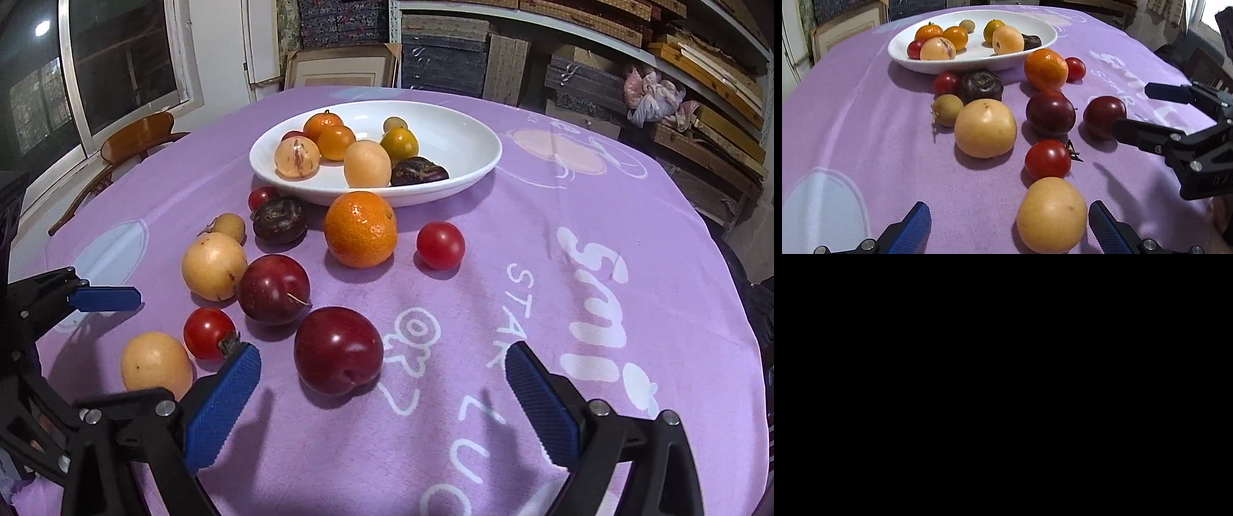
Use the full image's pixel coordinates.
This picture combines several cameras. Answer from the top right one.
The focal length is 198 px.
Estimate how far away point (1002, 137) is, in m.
0.13
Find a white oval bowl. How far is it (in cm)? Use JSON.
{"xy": [977, 65], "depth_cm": 18.5}
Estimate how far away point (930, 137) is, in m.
0.16
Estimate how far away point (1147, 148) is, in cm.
10.3
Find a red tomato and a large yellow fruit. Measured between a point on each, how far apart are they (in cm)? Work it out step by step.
Red tomato: at (1047, 159), depth ~ 12.3 cm
Large yellow fruit: at (985, 127), depth ~ 12.7 cm
Gap across the image ~ 4.4 cm
Depth gap = 12.7 - 12.3 = 0.4 cm
Distance = sqrt(gap across the image**2 + depth gap**2) = sqrt(4.4**2 + 0.4**2) = 4.4 cm
